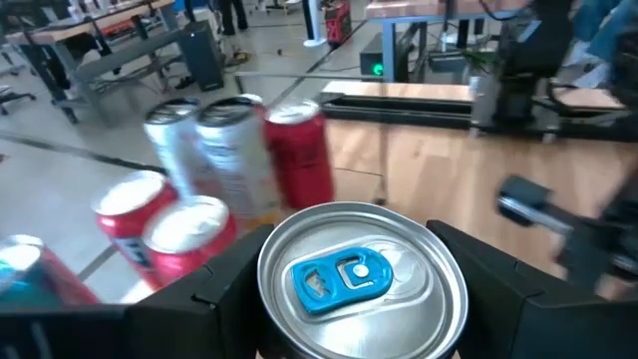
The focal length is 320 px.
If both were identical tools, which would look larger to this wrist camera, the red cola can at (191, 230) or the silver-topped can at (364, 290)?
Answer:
the silver-topped can
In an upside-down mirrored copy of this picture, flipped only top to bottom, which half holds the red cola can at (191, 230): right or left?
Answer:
left
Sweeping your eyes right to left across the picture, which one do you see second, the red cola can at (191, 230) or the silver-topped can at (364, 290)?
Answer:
the red cola can
